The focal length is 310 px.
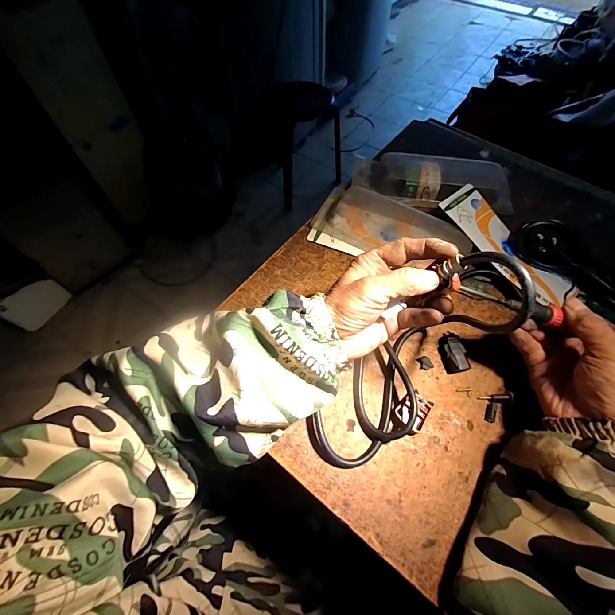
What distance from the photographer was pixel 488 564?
24.5 cm

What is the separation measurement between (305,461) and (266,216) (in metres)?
1.340

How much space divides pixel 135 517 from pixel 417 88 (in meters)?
2.703

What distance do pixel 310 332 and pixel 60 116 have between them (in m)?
1.361

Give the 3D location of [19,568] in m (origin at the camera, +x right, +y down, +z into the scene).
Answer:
(-0.161, 0.146, 0.171)

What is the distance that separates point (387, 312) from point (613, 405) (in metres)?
0.185

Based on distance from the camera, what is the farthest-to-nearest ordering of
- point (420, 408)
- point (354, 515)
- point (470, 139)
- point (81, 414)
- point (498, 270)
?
point (470, 139), point (498, 270), point (420, 408), point (354, 515), point (81, 414)

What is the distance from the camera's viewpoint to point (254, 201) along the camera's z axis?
5.334 feet

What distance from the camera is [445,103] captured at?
6.952 feet

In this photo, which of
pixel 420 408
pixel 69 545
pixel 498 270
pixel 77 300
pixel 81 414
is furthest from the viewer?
pixel 77 300

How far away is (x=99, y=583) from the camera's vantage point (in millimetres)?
194

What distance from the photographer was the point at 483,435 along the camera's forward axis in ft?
1.054

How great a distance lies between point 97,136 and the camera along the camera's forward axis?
1181 mm

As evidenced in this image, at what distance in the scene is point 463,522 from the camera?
0.936 ft

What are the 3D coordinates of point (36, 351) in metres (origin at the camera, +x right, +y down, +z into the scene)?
(-1.108, 0.179, 1.257)

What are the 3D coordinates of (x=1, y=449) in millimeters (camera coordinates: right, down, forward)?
(-196, 91, 197)

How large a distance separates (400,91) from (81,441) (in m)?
2.610

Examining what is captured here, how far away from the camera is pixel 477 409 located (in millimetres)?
334

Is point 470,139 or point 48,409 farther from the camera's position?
point 470,139

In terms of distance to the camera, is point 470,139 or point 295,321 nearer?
point 295,321

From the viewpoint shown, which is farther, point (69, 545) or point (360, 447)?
point (360, 447)

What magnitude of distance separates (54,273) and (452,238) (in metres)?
1.408

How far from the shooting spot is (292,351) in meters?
0.251
